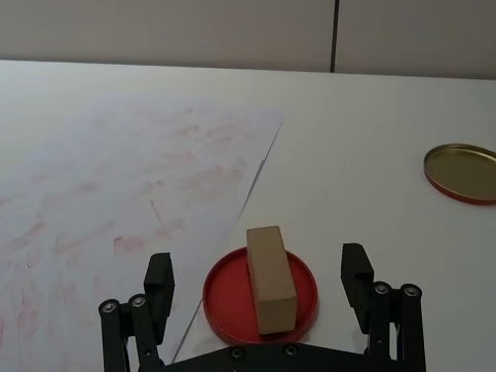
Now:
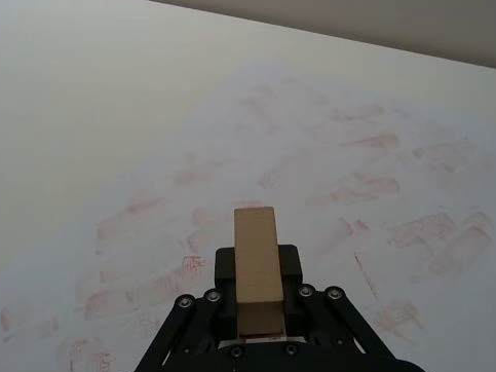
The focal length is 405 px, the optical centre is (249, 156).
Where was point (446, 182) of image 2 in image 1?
[224, 147]
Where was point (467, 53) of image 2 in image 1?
[267, 64]
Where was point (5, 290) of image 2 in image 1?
out of view
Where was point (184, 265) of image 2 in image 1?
[32, 228]
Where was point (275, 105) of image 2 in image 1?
[112, 121]
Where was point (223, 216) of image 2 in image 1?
[63, 195]
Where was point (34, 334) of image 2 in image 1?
out of view
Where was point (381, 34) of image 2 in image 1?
[206, 61]
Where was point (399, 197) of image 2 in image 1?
[189, 162]
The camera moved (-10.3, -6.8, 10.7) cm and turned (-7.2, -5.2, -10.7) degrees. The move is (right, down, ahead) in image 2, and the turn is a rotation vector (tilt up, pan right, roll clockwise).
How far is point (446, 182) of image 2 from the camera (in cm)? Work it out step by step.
Match in image 1: (224, 147)
Lens distortion: small
With the camera's turn undone = (224, 147) rotated by (7.2, 5.2, 10.7) degrees = (267, 95)
Parallax in x = 267 - 446 = -179 px
Pixels from centre = 267 - 249 = 18 px
Depth = (focal length * move right - pixels from centre * move ahead) / parallax = (405 * (-10.3) - 18 * 10.7) / (-179) = (-4171.5 - 192.6) / (-179) = -4364.1 / (-179) = 24.4 cm
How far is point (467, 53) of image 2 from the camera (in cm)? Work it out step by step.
Match in image 1: (267, 64)
Lens distortion: small
With the camera's turn undone = (267, 64) rotated by (7.2, 5.2, 10.7) degrees = (328, 16)
Parallax in x = 328 - 467 = -139 px
Pixels from centre = 328 - 249 = 79 px
Depth = (focal length * move right - pixels from centre * move ahead) / parallax = (405 * (-10.3) - 79 * 10.7) / (-139) = (-4171.5 - 845.3) / (-139) = -5016.8 / (-139) = 36.1 cm
